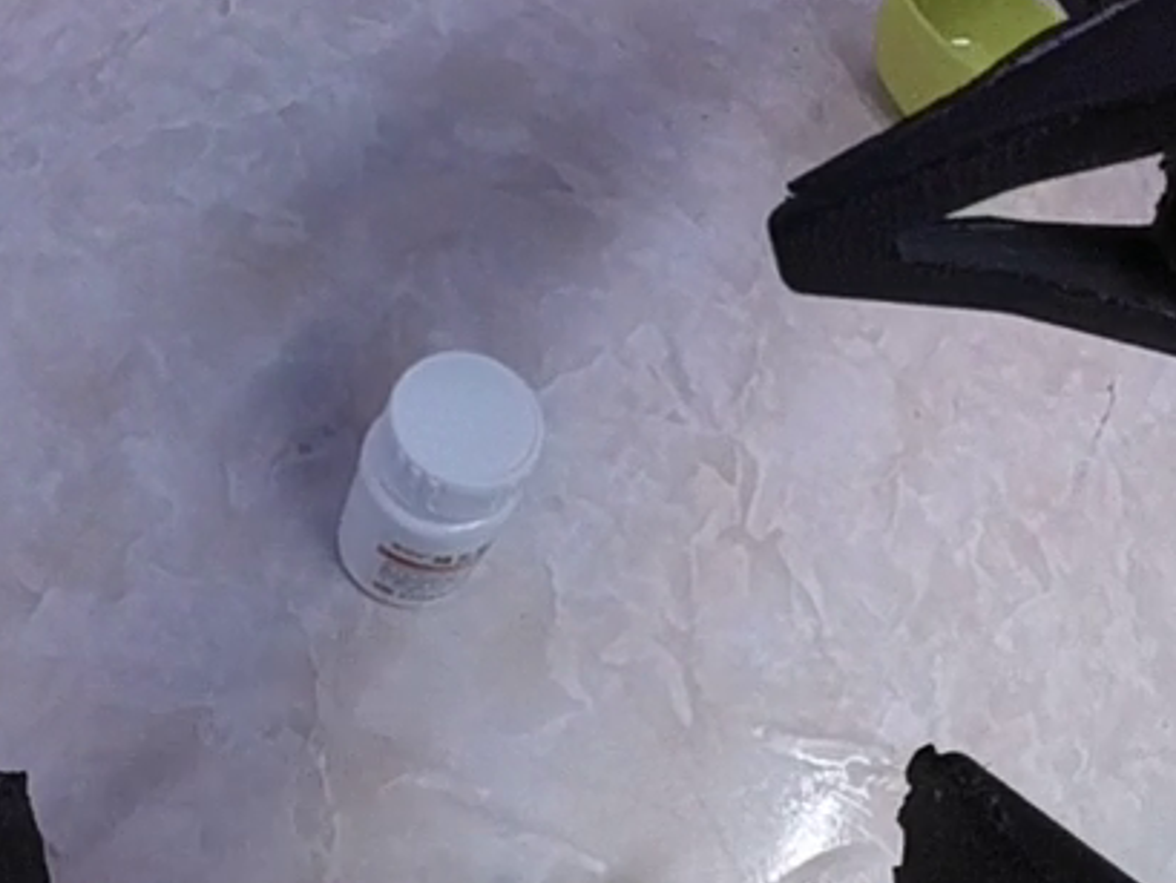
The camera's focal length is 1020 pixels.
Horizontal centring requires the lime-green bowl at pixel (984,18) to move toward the left.
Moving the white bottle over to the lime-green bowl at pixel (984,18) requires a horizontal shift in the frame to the right.
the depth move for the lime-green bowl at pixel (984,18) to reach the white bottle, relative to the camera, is closer
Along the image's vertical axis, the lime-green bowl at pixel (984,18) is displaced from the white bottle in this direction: up.
